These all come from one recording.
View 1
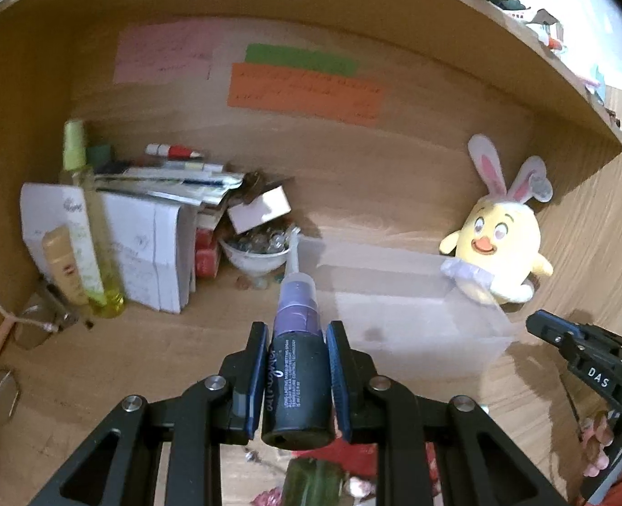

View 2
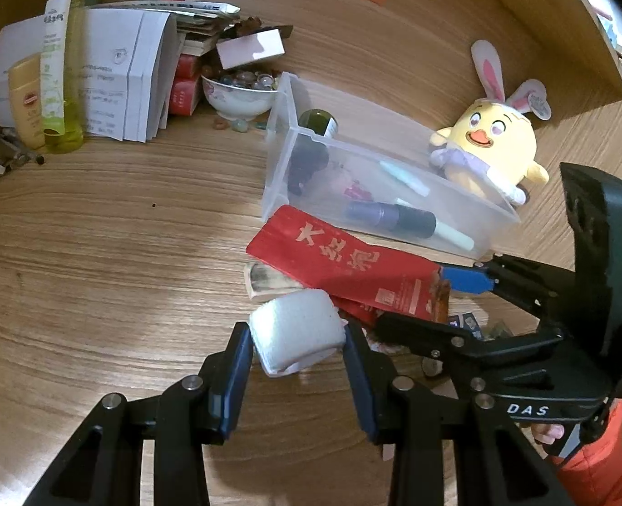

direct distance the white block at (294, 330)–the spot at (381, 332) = 68 mm.
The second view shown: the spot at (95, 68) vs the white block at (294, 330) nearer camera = The white block at (294, 330).
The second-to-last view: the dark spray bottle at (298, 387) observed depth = 83 mm.
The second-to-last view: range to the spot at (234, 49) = 282 mm.
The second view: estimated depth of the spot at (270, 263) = 165 mm.
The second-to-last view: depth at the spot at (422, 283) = 387 mm.
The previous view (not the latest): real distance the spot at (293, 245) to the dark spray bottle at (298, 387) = 235 mm.
